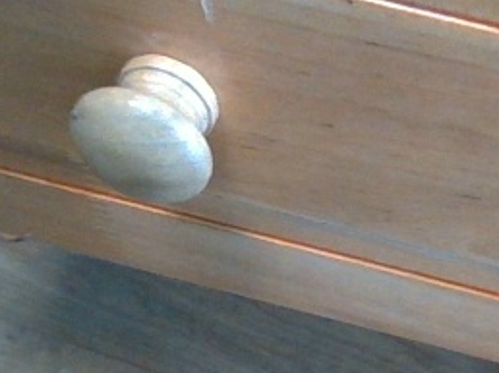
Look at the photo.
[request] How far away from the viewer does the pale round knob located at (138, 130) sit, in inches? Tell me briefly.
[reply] The distance from the camera to the pale round knob located at (138, 130) is 5.2 inches.
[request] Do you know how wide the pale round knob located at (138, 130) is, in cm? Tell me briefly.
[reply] The width across the pale round knob located at (138, 130) works out to 2.6 centimetres.
